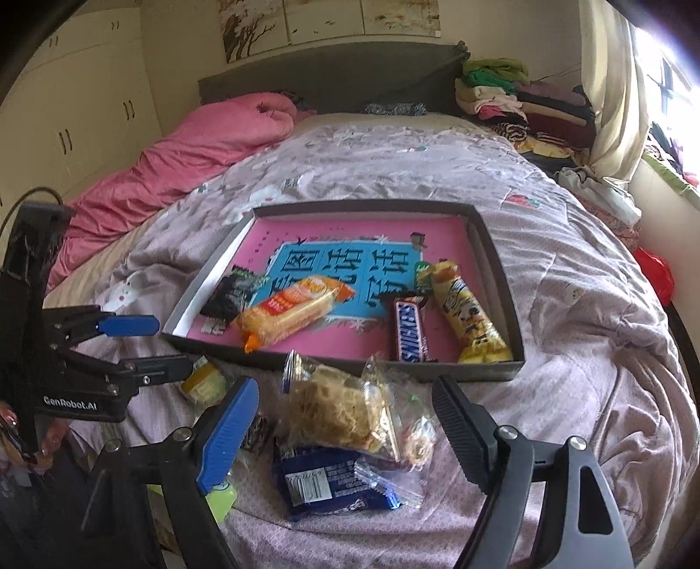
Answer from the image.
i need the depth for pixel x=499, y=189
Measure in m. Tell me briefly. Looking through the camera, pixel x=499, y=189 is about 0.408 m away.
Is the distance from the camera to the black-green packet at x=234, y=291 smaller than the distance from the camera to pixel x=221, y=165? Yes
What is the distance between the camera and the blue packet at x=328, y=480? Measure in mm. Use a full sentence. Along the camera's viewing axis, the blue packet at x=328, y=480 is 134 mm out.
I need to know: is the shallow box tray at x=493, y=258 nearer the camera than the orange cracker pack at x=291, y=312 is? No
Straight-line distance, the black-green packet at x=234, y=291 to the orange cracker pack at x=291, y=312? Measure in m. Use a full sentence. The real-world distance between the black-green packet at x=234, y=291 and the orange cracker pack at x=291, y=312 is approximately 0.075 m.
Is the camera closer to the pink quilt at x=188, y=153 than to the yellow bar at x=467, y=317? No
